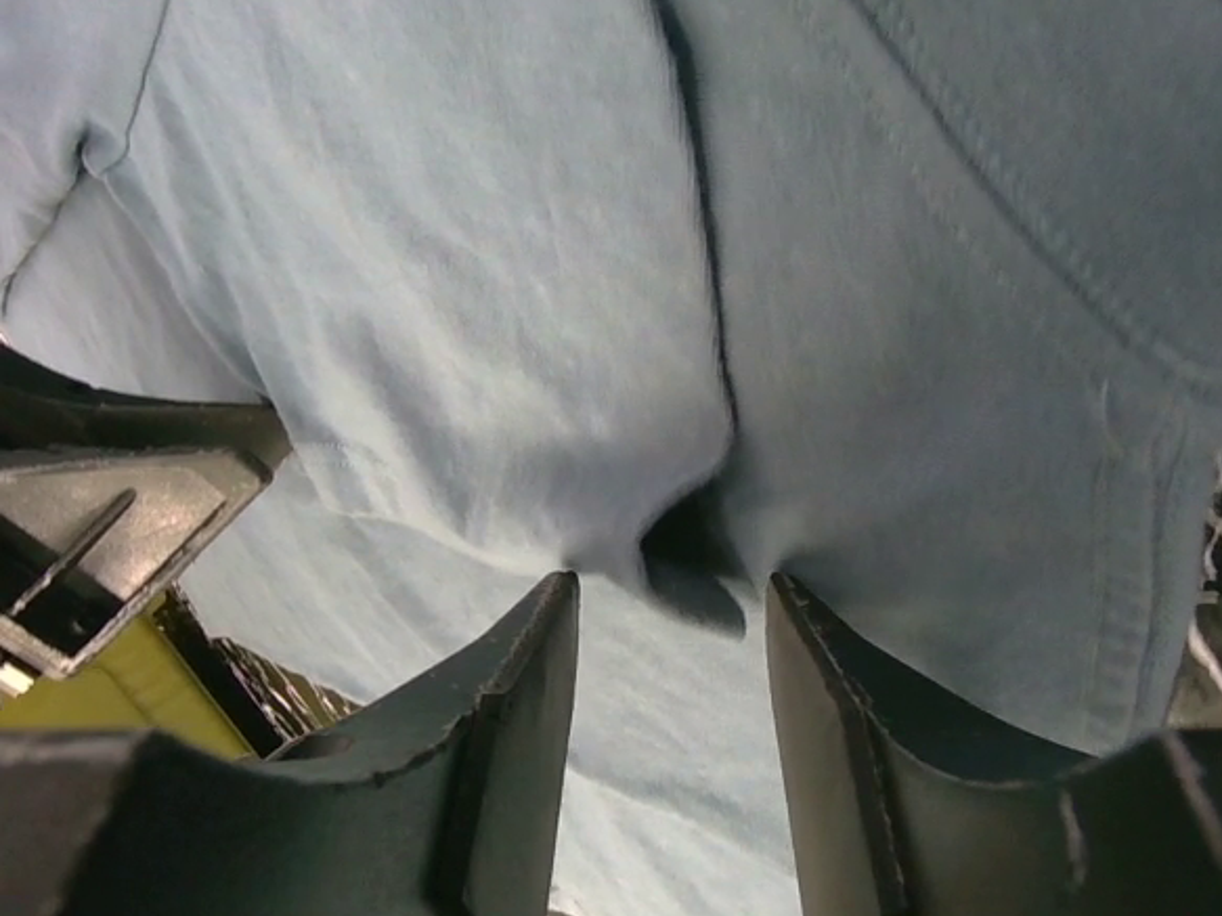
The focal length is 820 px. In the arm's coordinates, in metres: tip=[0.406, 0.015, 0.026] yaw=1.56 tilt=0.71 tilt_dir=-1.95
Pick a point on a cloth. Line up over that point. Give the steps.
Cloth: pixel (902, 271)
Spot straight below the gripper: (715, 551)
Gap right in the image ~ 0.029 m
Gap up in the image ~ 0.064 m
Image right, in the arm's axes = (cos(yaw), sin(yaw)) = (cos(1.56), sin(1.56)) = (0.011, 1.000)
Image up, in the arm's axes = (-sin(yaw), cos(yaw)) = (-1.000, 0.011)
Move = gap right * image right + gap up * image up = 0.029 * (0.011, 1.000) + 0.064 * (-1.000, 0.011) = (-0.064, 0.030) m
Target = tip + move = (0.406, 0.015) + (-0.064, 0.030) = (0.342, 0.045) m
Distance to move = sqrt((-0.064)**2 + 0.030**2) = 0.071 m
Already lined up (within 0.02 m)? 0.071 >= 0.02, so no
